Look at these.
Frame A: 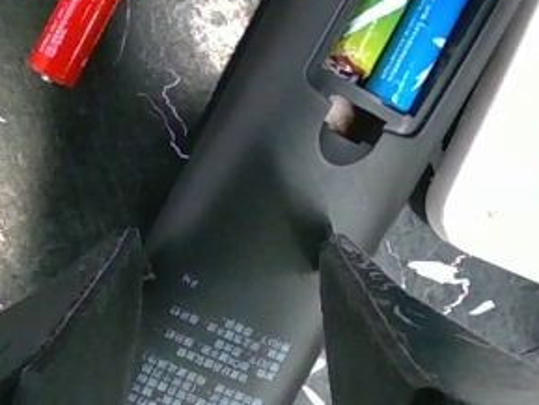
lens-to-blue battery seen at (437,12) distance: 143 mm
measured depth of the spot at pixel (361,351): 109 mm
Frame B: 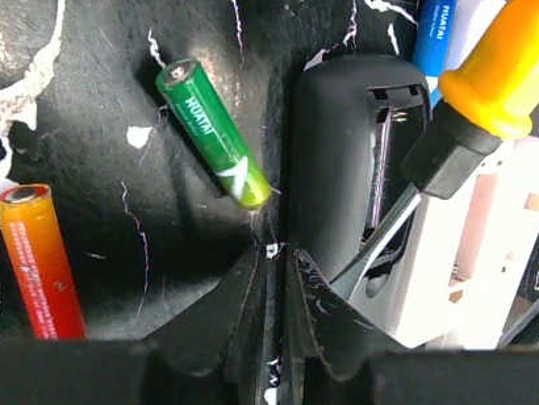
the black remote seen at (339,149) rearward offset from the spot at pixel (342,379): 91 mm
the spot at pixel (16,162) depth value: 102 mm
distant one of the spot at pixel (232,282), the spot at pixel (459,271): the spot at pixel (459,271)
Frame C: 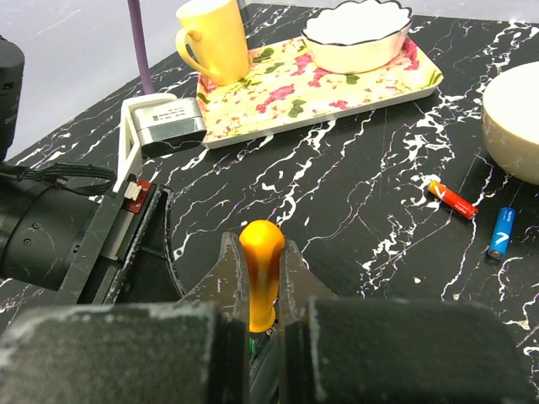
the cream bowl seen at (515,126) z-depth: 230 mm
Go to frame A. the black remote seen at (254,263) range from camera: 151 mm
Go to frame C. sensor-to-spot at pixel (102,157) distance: 441 mm
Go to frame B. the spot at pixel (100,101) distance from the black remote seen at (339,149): 62 mm
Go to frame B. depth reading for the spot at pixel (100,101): 109 mm
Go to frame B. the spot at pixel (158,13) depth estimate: 111 mm
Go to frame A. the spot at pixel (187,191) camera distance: 150 mm
